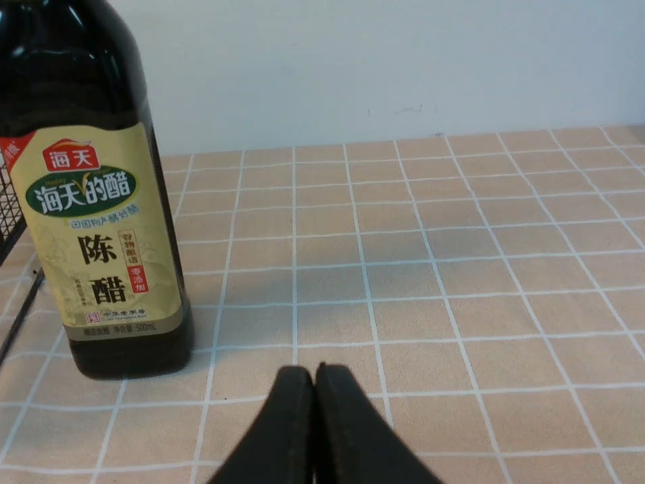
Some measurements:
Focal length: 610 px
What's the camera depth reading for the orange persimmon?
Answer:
I can't answer that: there isn't an orange persimmon in the photo.
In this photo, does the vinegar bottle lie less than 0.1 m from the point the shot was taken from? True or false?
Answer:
False.
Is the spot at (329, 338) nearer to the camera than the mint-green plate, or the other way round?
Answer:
I'd need a view that shows the mint-green plate, and this one doesn't.
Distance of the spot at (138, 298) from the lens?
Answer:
0.302 m.
